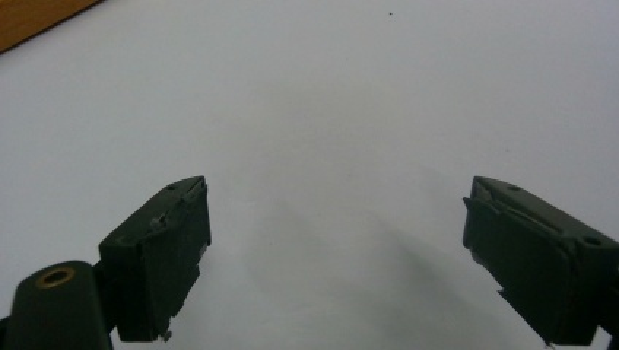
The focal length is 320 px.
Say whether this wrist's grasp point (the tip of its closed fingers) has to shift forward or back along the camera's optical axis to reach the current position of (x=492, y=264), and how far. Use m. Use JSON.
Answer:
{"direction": "back", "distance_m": 0.033}

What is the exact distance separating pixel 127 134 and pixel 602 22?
0.274m

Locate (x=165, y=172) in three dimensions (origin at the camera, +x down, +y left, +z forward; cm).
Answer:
(-0.1, 6.1, 13.4)

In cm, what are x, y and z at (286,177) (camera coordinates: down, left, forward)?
(0.1, 0.9, 13.4)

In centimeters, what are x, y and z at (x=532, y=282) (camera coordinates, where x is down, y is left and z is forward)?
(2.3, -4.8, 6.8)

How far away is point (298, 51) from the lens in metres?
0.173

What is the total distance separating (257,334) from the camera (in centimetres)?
10.5

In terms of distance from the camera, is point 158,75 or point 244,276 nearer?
point 244,276

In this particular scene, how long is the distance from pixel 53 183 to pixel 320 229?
0.369 feet

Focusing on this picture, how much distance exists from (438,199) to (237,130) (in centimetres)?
9.3

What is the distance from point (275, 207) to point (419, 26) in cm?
14.0

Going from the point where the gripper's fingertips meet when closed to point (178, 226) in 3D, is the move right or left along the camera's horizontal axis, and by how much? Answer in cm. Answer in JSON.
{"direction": "left", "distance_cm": 3.9}

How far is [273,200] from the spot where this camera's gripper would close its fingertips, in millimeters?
29

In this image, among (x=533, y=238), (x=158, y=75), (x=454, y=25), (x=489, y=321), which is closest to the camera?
(x=533, y=238)

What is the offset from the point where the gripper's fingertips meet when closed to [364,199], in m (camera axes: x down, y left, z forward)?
(0.003, -0.014, 0.018)

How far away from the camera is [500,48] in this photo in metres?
0.178

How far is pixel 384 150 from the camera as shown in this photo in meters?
0.142

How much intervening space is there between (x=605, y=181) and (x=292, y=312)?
0.473ft

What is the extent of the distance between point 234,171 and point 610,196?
160 mm

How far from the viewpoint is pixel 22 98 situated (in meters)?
0.153

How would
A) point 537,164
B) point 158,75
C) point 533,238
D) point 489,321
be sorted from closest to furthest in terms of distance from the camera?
point 533,238
point 489,321
point 537,164
point 158,75

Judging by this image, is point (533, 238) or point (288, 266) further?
point (288, 266)

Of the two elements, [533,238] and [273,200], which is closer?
[533,238]

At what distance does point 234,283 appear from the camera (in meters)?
0.113

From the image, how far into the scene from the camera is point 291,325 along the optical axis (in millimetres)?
107

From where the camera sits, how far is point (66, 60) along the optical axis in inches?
6.54

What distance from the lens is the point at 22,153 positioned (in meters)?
0.137
